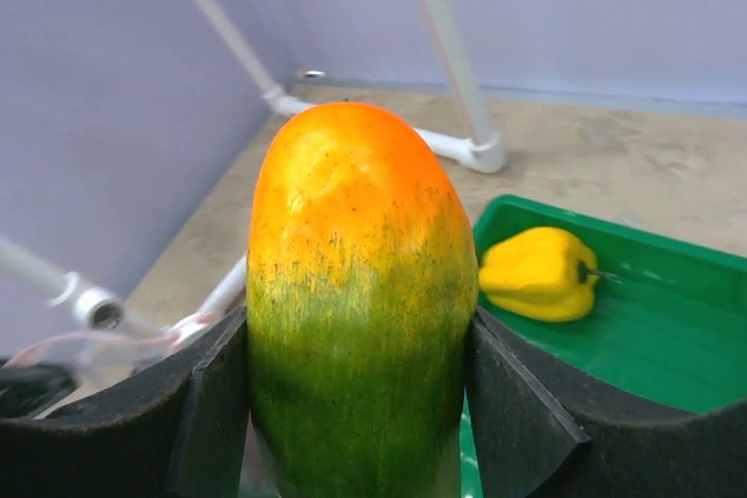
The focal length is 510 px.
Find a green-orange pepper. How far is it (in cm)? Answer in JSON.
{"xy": [359, 239], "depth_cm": 10.5}
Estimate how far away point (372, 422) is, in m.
0.106
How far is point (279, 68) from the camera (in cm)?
85.1
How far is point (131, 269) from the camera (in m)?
0.724
